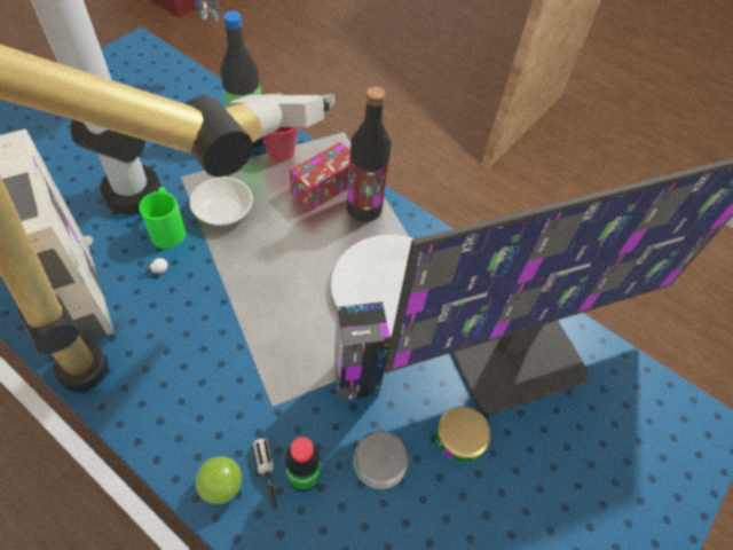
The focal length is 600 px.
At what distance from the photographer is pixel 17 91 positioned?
1.826 ft

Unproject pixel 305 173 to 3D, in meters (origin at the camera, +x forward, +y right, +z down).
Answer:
(1.212, -0.123, -0.204)

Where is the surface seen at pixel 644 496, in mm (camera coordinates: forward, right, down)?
(970, 447, 356)

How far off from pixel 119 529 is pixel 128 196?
869 mm

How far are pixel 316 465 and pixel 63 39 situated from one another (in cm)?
73.6

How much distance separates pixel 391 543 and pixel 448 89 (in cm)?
204.6

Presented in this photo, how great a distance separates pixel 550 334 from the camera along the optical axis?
1115mm

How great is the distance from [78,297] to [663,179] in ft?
2.82

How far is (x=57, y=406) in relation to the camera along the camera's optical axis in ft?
5.51

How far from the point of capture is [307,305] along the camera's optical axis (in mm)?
1127

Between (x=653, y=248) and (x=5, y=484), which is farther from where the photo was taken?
(x=5, y=484)

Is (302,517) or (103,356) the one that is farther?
(103,356)

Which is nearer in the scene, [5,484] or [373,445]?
[373,445]

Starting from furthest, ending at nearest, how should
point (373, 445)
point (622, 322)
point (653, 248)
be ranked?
point (622, 322), point (373, 445), point (653, 248)

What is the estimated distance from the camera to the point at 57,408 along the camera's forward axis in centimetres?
167.7

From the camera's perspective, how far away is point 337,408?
3.343ft

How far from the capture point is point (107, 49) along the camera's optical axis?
4.912ft

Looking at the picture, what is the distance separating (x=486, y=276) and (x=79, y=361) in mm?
653

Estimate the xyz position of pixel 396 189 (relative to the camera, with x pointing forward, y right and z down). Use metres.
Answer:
(2.213, 0.111, -0.313)

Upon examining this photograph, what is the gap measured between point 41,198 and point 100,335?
0.985ft

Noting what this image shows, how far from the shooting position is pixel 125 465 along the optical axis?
63.12 inches

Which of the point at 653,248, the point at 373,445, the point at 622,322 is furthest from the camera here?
the point at 622,322

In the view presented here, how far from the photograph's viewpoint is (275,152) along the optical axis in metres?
1.30
